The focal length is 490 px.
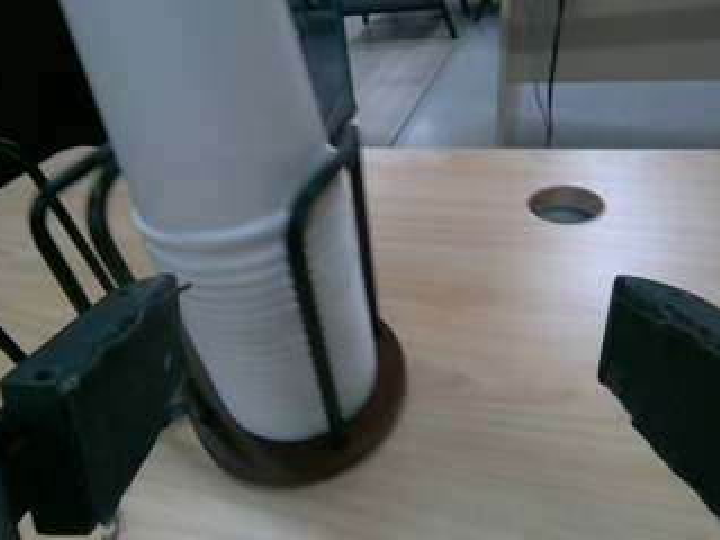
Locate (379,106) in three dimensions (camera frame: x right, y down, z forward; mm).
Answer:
(90, -765, 2294)

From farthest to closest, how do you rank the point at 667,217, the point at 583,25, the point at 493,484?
the point at 583,25
the point at 667,217
the point at 493,484

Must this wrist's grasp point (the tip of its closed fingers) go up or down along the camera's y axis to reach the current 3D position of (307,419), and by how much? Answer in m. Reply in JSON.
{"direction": "down", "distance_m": 0.056}

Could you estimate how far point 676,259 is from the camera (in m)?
0.28

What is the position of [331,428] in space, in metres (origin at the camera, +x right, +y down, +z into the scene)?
(-0.011, 0.065, 0.200)

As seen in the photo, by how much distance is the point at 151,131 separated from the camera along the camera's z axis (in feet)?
0.43

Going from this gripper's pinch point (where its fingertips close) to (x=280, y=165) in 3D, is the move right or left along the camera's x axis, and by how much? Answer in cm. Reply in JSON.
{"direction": "left", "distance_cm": 3.0}

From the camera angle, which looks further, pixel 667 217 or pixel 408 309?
pixel 667 217

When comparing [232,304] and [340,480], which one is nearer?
[232,304]

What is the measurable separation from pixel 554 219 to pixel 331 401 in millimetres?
216

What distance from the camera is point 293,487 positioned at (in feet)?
0.68

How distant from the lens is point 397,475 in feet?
0.67

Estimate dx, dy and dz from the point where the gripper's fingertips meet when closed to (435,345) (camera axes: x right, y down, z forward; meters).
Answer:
(0.032, 0.033, 0.144)

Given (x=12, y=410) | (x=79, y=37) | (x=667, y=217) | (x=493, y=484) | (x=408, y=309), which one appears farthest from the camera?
(x=667, y=217)

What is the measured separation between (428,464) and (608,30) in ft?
4.51

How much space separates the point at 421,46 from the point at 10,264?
2.97 meters

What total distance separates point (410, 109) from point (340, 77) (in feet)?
1.21

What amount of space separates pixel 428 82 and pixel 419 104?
28.9cm

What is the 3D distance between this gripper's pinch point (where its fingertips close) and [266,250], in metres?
0.06

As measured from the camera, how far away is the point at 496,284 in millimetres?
287

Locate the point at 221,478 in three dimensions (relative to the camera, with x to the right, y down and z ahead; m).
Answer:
(-0.061, 0.092, 0.214)

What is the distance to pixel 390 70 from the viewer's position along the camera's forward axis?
2.68 m

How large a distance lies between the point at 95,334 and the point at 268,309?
0.10 metres

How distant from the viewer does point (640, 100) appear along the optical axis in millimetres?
1954

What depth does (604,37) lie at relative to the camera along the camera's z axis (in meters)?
1.25

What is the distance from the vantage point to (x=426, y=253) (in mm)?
319
